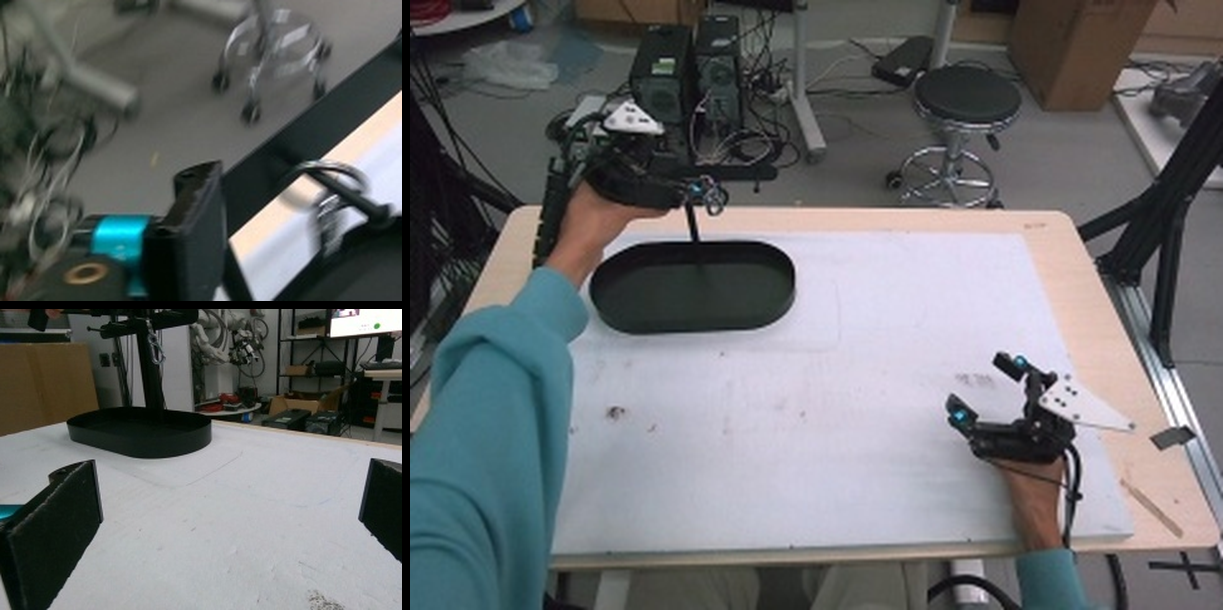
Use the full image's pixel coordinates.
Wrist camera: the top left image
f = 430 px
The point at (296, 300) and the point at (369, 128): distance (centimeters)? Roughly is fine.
18 centimeters
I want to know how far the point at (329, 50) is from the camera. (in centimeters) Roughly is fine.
148 centimeters
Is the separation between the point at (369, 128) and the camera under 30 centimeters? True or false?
False
